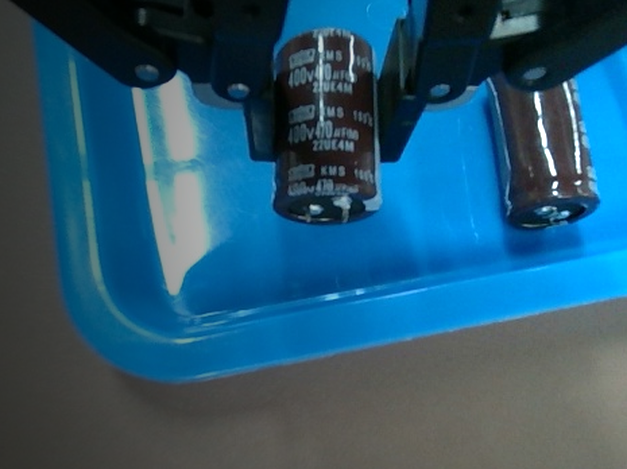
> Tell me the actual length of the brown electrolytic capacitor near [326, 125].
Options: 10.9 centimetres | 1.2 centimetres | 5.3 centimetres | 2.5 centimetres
5.3 centimetres
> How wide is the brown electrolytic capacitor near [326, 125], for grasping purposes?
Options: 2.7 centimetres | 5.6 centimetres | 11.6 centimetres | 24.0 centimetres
2.7 centimetres
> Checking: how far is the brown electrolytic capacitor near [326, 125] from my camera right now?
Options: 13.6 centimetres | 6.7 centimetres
13.6 centimetres
